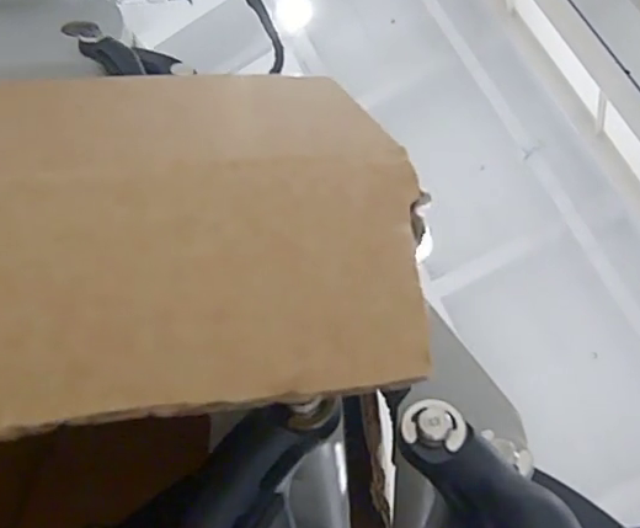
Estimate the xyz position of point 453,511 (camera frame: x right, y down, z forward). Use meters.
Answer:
(0.019, 0.035, 0.081)

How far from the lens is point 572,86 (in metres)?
3.800

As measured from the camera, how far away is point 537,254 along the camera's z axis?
3.887 m

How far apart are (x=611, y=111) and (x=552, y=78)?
2.107ft

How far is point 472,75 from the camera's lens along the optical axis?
4342mm

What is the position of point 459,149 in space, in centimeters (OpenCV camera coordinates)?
(103.1, -84.4, 428.9)

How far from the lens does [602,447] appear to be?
11.380ft

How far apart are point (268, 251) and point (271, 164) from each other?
0.017 meters

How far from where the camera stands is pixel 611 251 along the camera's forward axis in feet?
12.098

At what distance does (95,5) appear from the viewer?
0.215 m

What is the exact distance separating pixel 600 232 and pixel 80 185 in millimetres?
4119

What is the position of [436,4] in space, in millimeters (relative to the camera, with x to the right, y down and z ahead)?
(917, -2052, 4585)

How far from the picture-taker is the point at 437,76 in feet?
14.716

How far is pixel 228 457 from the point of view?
8.8 centimetres

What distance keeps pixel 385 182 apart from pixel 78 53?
0.156 metres

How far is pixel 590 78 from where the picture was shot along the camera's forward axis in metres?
3.503

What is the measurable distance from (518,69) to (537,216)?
44.04 inches
